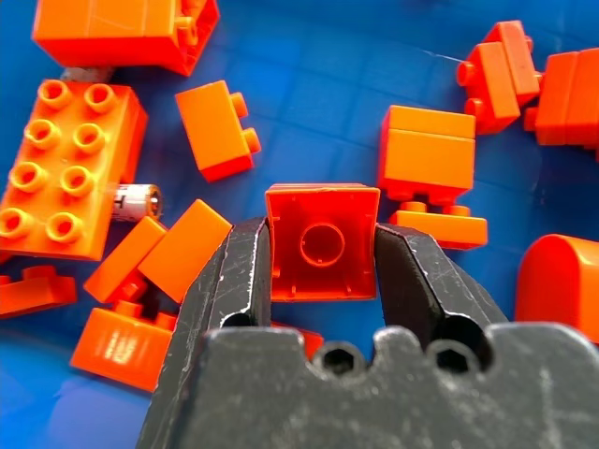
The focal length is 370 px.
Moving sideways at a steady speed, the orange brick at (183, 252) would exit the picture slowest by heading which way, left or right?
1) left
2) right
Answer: 2
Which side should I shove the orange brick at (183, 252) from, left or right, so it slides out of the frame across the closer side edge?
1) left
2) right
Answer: 2
